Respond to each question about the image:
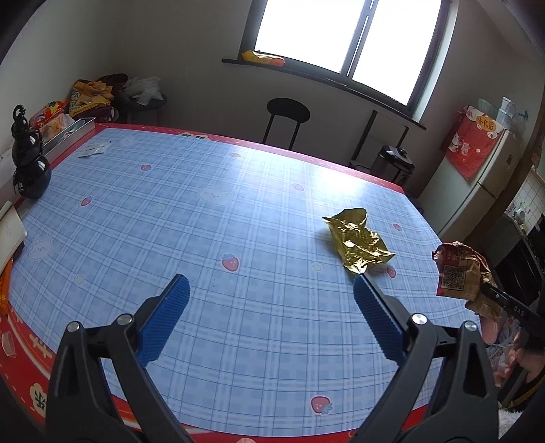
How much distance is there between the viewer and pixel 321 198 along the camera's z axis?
1.523 feet

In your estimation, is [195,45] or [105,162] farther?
[195,45]

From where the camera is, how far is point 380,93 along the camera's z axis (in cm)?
122.4

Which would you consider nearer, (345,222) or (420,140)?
(345,222)

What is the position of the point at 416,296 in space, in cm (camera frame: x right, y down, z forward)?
(27.9, 15.2, 31.6)

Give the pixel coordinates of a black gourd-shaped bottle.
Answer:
[29,160]

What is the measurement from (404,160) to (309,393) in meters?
1.326

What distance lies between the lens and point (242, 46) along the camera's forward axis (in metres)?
0.957

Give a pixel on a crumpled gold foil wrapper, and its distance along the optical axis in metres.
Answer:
(357, 243), 0.371 metres

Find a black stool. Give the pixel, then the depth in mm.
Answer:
(287,114), 1063 mm

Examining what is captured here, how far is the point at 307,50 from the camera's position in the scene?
103.6 cm

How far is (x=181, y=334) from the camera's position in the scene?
8.03 inches

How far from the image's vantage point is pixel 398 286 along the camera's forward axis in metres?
0.327

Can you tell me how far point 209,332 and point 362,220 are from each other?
13.23 inches

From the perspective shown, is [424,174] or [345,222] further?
[424,174]

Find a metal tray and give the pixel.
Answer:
(68, 135)

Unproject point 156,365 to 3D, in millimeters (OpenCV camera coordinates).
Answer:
(-131, 166, 166)

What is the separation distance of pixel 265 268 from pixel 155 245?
0.169m

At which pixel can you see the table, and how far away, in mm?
(204, 239), 314 mm

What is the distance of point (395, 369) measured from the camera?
0.210 m

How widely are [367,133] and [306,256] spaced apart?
1351mm

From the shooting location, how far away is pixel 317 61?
1097 millimetres
